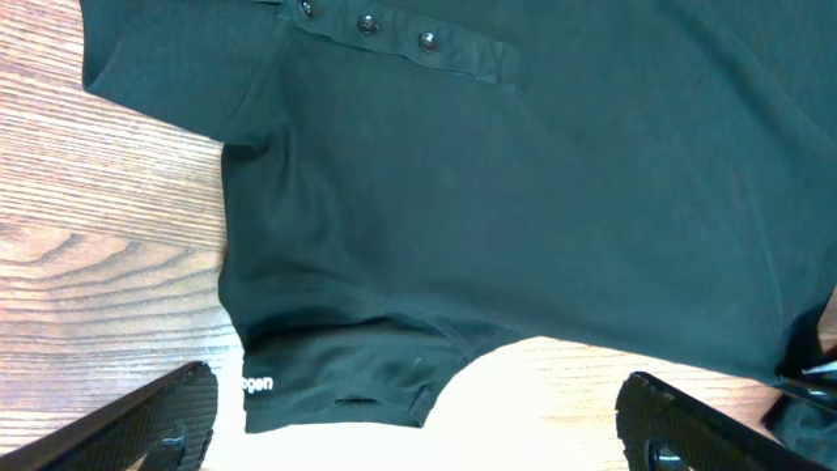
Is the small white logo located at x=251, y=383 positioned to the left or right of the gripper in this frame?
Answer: Left, that's it.
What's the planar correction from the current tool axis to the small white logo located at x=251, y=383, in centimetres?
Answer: Move 10.6 cm to the left and 12.9 cm down.
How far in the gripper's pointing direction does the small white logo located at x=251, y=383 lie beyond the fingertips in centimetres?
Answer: 12.8 cm or so.
